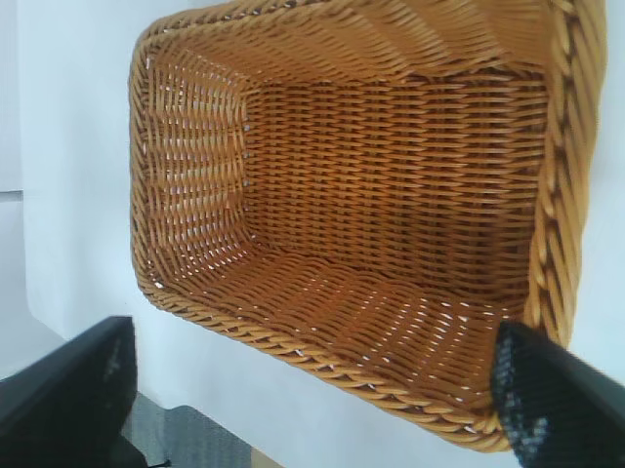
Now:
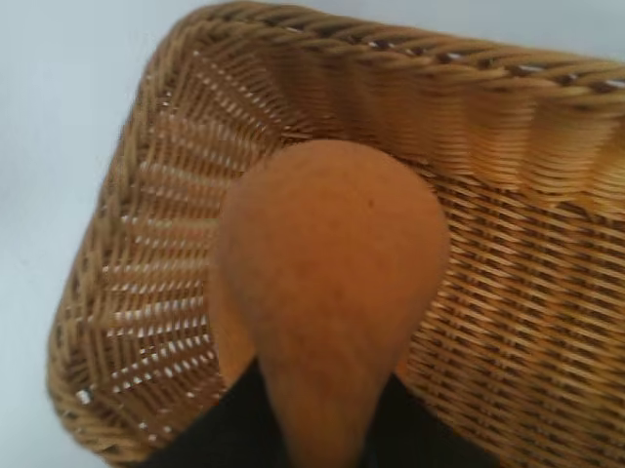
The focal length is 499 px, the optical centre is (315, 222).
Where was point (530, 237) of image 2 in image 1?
[400, 107]
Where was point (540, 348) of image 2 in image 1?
[421, 183]
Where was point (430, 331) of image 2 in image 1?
[356, 196]
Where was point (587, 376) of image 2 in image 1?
[451, 192]
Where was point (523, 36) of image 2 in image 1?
out of view
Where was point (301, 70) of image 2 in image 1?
[212, 49]
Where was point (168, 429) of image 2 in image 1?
[205, 292]
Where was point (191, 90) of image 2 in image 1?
[160, 86]
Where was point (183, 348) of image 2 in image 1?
[219, 253]
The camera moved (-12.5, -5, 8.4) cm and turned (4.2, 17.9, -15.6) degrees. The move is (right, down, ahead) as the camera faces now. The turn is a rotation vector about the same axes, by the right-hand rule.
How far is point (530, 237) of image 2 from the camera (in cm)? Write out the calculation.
Match in image 1: (400, 107)
Lens distortion: small
Corrected for the turn = (400, 107) rotated by (-4.2, -17.9, 15.6) degrees = (267, 151)
Shift in x = 267 - 530 = -263 px
Pixels from centre = 267 - 315 = -48 px
Depth = (focal length * move right - pixels from centre * move ahead) / shift = (499 * (-12.5) - (-48) * 8.4) / (-263) = (-6237.5 - (-403.2)) / (-263) = -5834.3 / (-263) = 22.2 cm
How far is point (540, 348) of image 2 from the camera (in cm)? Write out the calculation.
Match in image 1: (421, 183)
Lens distortion: small
Corrected for the turn = (421, 183) rotated by (-4.2, -17.9, 15.6) degrees = (267, 228)
Shift in x = 267 - 540 = -273 px
Pixels from centre = 267 - 315 = -48 px
Depth = (focal length * move right - pixels from centre * move ahead) / shift = (499 * (-12.5) - (-48) * 8.4) / (-273) = (-6237.5 - (-403.2)) / (-273) = -5834.3 / (-273) = 21.4 cm
